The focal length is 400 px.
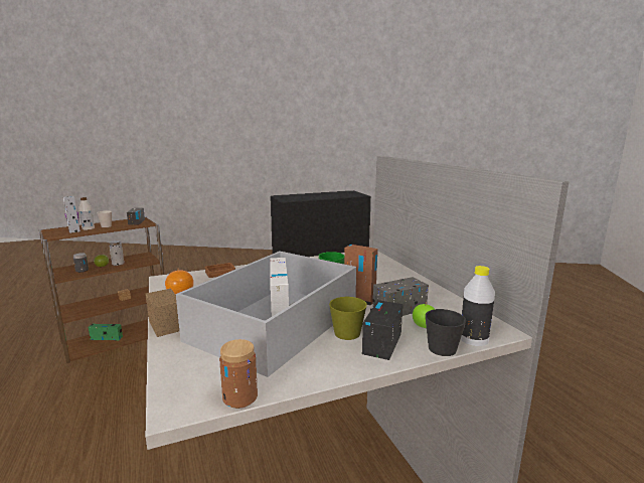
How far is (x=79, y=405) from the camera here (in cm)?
189.2

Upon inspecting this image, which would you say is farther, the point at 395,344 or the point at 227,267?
the point at 227,267

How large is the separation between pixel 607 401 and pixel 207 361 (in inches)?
78.16

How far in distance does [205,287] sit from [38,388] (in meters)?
1.650

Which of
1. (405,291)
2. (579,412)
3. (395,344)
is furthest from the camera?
(579,412)

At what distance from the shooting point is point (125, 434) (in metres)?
1.715

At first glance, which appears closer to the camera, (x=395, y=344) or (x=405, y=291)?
(x=395, y=344)

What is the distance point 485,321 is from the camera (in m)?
0.910

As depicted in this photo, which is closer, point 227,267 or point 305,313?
point 305,313

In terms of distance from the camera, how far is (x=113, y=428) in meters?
1.749

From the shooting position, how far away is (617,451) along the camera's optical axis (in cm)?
163.2

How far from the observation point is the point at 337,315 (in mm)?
931

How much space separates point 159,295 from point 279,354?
1.227 ft

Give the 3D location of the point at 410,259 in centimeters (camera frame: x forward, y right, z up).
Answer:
(141.7, 30.9, -6.2)

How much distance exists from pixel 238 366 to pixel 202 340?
23.7 centimetres

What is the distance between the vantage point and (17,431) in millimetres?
1730

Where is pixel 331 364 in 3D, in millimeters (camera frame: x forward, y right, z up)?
(854, 20, -260)

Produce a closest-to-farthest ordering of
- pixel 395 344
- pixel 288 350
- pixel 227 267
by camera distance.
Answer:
pixel 288 350
pixel 395 344
pixel 227 267

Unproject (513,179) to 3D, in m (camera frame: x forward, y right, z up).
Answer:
(0.968, 0.459, 0.148)

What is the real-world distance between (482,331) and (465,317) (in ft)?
0.154

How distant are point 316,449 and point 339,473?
14.8 cm

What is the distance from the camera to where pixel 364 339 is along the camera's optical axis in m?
0.879

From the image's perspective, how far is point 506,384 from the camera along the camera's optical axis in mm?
1056
